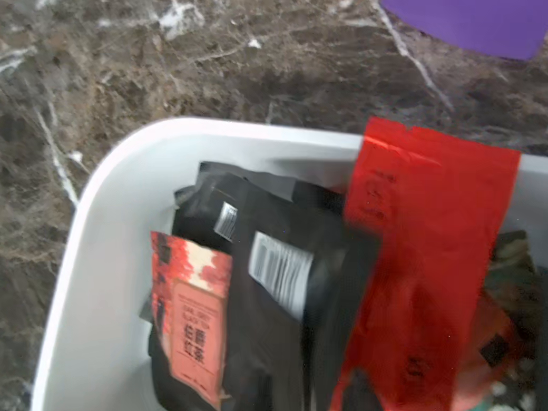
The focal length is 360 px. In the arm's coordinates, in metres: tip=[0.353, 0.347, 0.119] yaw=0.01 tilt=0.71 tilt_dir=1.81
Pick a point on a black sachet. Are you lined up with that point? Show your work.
Black sachet: pixel (294, 293)
Spot straight below the gripper: (317, 358)
Error right in the image: about -0.009 m
Error up in the image: about 0.019 m
Image right, in the arm's axes = (cos(yaw), sin(yaw)) = (cos(0.01), sin(0.01)) = (1.000, 0.010)
Image up, in the arm's axes = (-sin(yaw), cos(yaw)) = (-0.010, 1.000)
Move = error right * image right + error up * image up = -0.009 * (1.000, 0.010) + 0.019 * (-0.010, 1.000) = (-0.009, 0.019) m
Target = tip + move = (0.353, 0.347) + (-0.009, 0.019) = (0.344, 0.366) m
Distance to move = sqrt((-0.009)^2 + 0.019^2) = 0.021 m
Lined up (within 0.02 m)? 0.021 >= 0.02, so no
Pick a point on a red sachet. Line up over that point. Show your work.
Red sachet: pixel (430, 236)
Spot straight below the gripper: (317, 358)
Error right in the image: about 0.039 m
Error up in the image: about 0.038 m
Image right, in the arm's axes = (cos(yaw), sin(yaw)) = (cos(0.01), sin(0.01)) = (1.000, 0.010)
Image up, in the arm's axes = (-sin(yaw), cos(yaw)) = (-0.010, 1.000)
Move = error right * image right + error up * image up = 0.039 * (1.000, 0.010) + 0.038 * (-0.010, 1.000) = (0.039, 0.038) m
Target = tip + move = (0.353, 0.347) + (0.039, 0.038) = (0.392, 0.385) m
Distance to move = sqrt(0.039^2 + 0.038^2) = 0.054 m
Lined up to begin with (within 0.02 m)? 0.054 >= 0.02, so no
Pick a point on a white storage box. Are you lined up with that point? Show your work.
White storage box: pixel (109, 204)
Spot straight below the gripper: (317, 358)
Error right in the image: about -0.100 m
Error up in the image: about 0.054 m
Image right, in the arm's axes = (cos(yaw), sin(yaw)) = (cos(0.01), sin(0.01)) = (1.000, 0.010)
Image up, in the arm's axes = (-sin(yaw), cos(yaw)) = (-0.010, 1.000)
Move = error right * image right + error up * image up = -0.100 * (1.000, 0.010) + 0.054 * (-0.010, 1.000) = (-0.101, 0.053) m
Target = tip + move = (0.353, 0.347) + (-0.101, 0.053) = (0.252, 0.400) m
Distance to move = sqrt((-0.101)^2 + 0.053^2) = 0.114 m
Lined up (within 0.02 m)? 0.114 >= 0.02, so no
